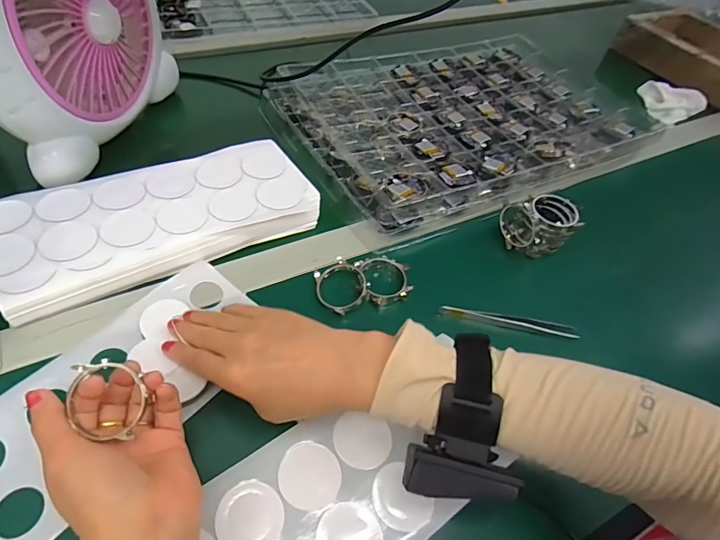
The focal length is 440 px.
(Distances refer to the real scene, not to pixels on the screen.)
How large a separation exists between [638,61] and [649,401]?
83.4cm

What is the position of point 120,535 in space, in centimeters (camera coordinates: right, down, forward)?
(-11.3, 12.5, 20.3)

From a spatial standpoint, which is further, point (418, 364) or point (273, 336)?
point (273, 336)

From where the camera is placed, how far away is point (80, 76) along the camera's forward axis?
0.42 metres

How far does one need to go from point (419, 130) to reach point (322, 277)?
0.866 feet

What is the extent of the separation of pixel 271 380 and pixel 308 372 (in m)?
0.03

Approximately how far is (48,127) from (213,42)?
353 mm

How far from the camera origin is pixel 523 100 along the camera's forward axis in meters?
0.64

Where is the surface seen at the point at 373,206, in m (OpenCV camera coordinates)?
(0.012, -0.065, 0.450)

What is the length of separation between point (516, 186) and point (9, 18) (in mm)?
509

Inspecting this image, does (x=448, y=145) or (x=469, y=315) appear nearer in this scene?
(x=469, y=315)

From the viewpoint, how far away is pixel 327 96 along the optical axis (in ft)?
1.95

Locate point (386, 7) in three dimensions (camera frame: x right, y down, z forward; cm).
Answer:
(6.6, -67.8, 114.4)

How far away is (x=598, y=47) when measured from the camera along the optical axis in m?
0.90

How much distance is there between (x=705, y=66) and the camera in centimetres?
74.0

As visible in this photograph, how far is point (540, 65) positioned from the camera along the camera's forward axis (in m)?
0.71

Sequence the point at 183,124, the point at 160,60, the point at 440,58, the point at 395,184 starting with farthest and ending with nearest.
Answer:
the point at 440,58
the point at 183,124
the point at 160,60
the point at 395,184

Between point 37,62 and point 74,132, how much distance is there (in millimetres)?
67

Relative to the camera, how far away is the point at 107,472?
219 millimetres

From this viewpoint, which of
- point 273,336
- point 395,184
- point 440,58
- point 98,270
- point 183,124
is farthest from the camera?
point 440,58

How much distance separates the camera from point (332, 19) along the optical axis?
0.76 metres

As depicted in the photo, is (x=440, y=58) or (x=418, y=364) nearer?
(x=418, y=364)

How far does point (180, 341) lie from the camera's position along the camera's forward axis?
335 mm
